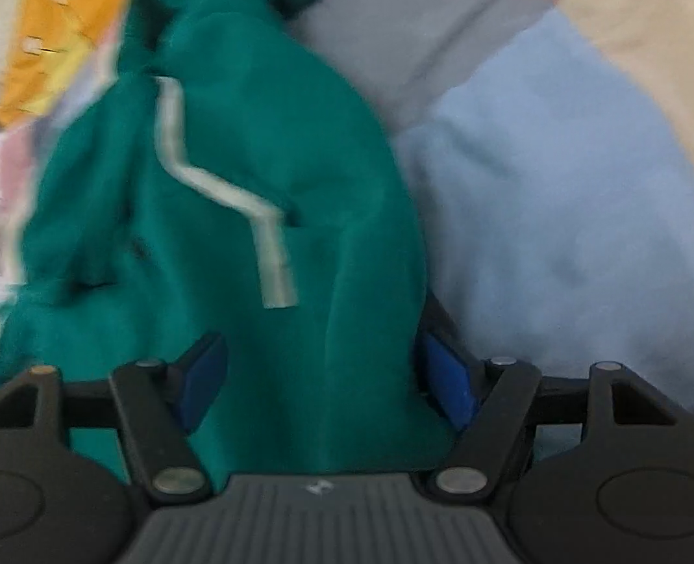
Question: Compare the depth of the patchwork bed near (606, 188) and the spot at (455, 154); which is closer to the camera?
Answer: patchwork bed near (606, 188)

